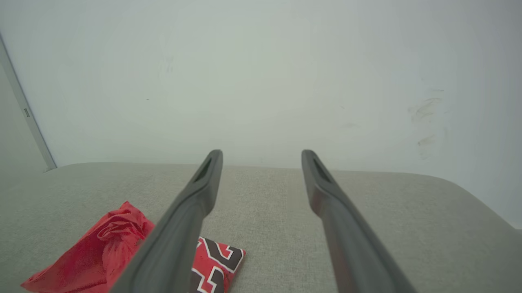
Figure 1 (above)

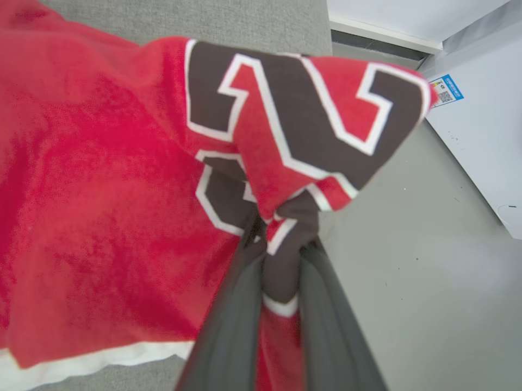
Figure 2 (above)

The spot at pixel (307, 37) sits 20.4 cm from the camera.
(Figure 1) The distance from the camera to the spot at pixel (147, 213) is 34.6 cm.
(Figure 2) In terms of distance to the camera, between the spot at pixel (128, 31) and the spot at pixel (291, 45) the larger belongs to the spot at pixel (291, 45).
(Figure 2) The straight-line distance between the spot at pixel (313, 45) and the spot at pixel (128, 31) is 13.3 cm.
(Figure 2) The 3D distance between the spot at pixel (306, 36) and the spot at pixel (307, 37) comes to 0.2 cm.
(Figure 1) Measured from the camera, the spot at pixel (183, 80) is 62.9 cm away.
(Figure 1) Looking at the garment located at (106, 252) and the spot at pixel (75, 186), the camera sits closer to the garment located at (106, 252).
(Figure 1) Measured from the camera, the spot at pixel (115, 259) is 20.8 cm away.
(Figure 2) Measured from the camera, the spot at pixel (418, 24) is 55.3 cm away.
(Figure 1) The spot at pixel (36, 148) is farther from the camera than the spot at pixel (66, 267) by 64.1 cm.
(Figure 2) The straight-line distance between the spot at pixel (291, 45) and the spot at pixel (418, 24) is 55.4 cm.
